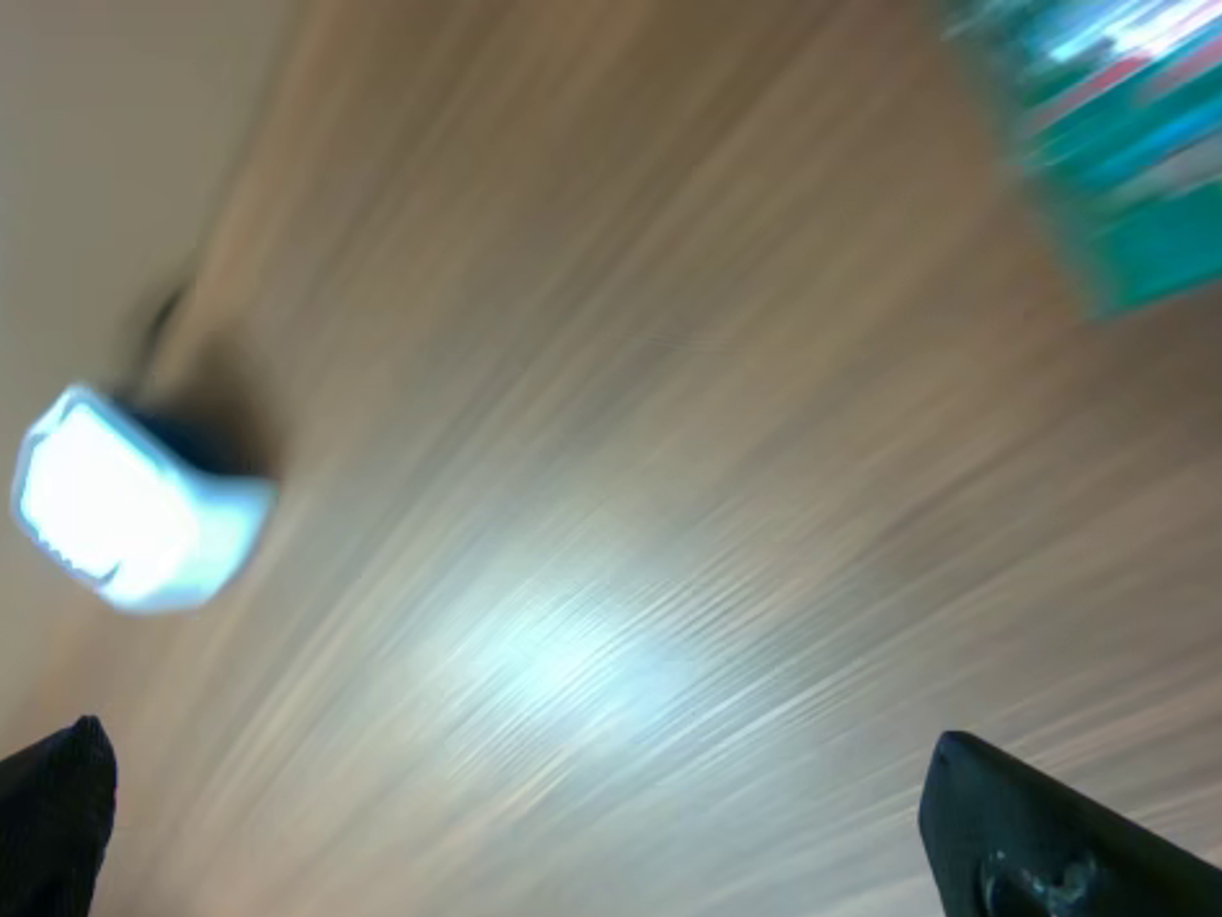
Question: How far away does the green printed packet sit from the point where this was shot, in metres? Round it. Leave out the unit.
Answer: 0.21

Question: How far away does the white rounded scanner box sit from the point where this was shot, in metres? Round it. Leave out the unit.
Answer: 0.48

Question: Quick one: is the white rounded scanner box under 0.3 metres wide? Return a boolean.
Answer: True

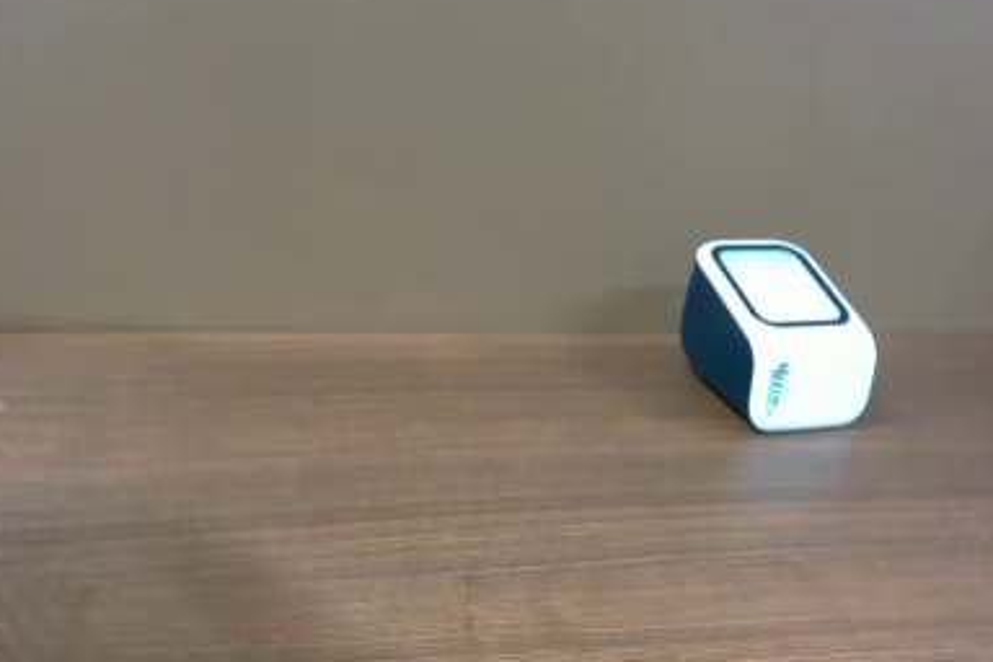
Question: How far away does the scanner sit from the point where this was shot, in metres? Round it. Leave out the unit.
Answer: 0.51

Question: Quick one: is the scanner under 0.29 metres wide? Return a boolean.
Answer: True

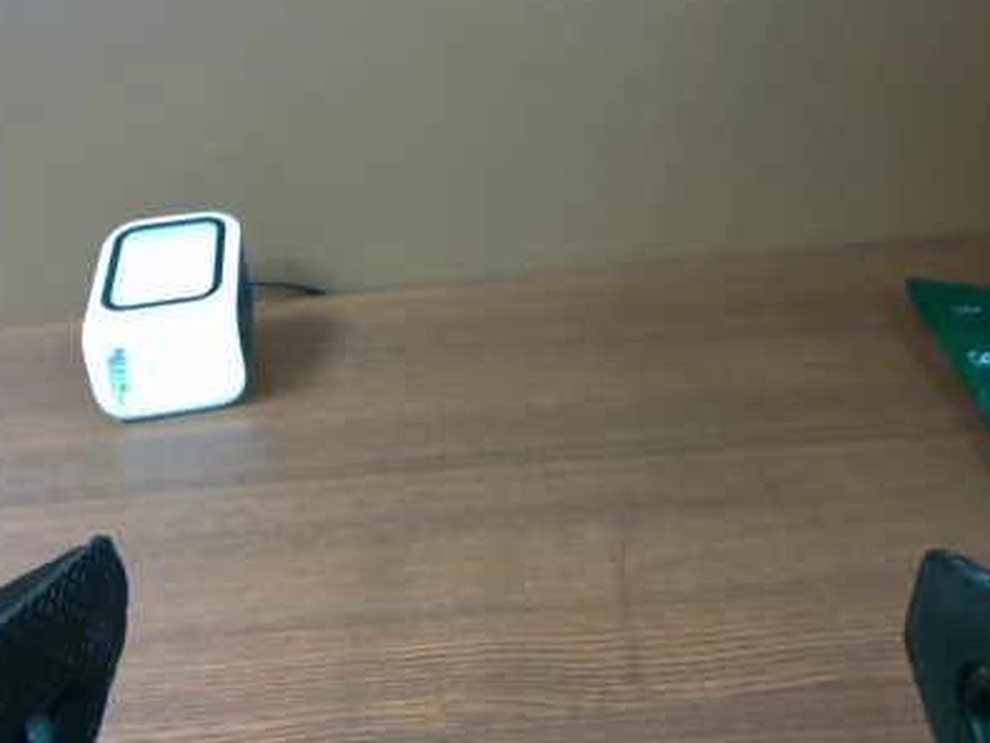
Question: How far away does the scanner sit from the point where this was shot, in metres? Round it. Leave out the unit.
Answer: 0.48

